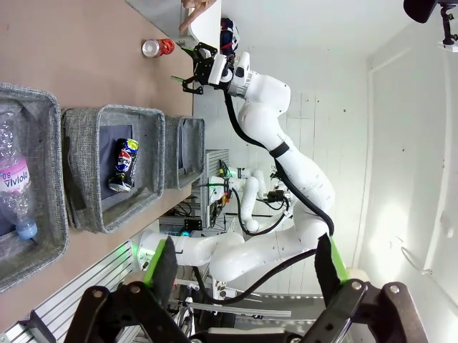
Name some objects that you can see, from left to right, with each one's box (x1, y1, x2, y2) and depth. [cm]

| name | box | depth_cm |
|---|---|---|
| gray fabric basket | [0, 84, 68, 292] | 28.4 |
| clear plastic water bottle | [0, 113, 37, 239] | 27.5 |
| gray fabric basket | [64, 105, 165, 233] | 39.3 |
| crushed pepsi can | [109, 139, 140, 192] | 52.7 |
| gray fabric basket | [165, 116, 205, 189] | 97.7 |

